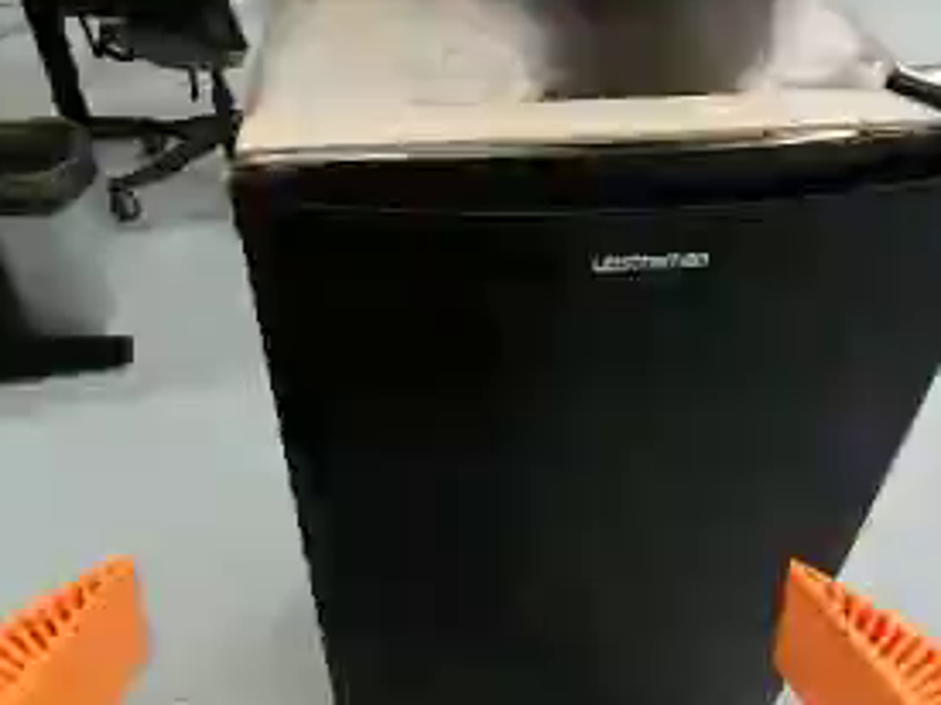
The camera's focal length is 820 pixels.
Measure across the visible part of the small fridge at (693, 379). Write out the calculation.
Physical span ≈ 45.4 cm
Endpoints: (276, 398), (936, 369)
Apparent span = √((936 − 276)² + (398 − 369)²) = 661 px
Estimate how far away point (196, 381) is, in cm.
151.0
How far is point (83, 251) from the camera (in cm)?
150.6
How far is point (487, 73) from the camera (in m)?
0.540
